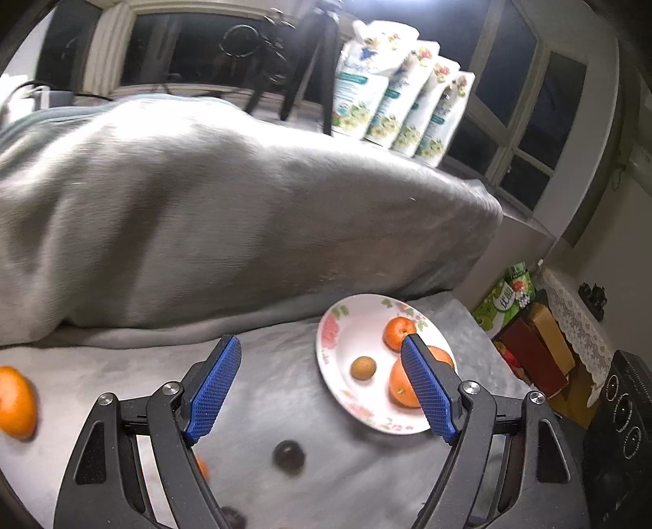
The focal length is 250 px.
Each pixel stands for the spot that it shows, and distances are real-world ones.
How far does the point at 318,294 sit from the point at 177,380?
182mm

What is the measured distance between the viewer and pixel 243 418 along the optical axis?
7.21 inches

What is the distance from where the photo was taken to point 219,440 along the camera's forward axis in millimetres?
161

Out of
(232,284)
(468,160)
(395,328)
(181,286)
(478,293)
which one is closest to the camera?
(181,286)

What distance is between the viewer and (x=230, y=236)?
0.559 ft

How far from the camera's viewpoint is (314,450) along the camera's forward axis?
17.9 centimetres

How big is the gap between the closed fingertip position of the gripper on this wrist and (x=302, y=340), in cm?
14.6

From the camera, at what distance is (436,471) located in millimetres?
175

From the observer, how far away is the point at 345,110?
327 millimetres

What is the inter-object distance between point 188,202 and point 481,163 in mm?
1866

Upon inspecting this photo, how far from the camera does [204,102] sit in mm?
140

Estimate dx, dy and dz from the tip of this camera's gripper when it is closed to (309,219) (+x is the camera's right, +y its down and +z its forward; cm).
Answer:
(-0.9, -7.5, 6.5)

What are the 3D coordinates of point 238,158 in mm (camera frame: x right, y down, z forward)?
(-53, -73, 144)

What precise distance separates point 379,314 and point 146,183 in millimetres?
285

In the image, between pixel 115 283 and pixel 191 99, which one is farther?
pixel 115 283

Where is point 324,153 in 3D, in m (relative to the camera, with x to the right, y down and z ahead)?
(0.002, -0.089, 0.176)

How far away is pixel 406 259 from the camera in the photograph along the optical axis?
0.307m

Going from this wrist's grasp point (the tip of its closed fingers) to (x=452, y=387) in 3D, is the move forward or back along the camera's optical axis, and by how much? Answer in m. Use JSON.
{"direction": "back", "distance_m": 0.057}

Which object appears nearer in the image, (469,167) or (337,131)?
(337,131)

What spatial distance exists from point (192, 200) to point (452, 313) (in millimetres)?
411

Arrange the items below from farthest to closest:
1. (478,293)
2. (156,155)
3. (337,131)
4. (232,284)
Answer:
(478,293) > (337,131) > (232,284) > (156,155)

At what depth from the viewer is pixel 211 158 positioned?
0.452ft

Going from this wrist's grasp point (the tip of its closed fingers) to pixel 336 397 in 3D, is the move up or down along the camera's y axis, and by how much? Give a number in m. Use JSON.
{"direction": "down", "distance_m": 0.075}

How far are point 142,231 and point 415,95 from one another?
417 mm

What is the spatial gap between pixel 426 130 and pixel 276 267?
16.27 inches

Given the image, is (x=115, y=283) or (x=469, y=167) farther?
(x=469, y=167)

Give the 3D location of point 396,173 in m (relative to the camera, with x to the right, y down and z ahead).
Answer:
(0.070, -0.090, 0.214)
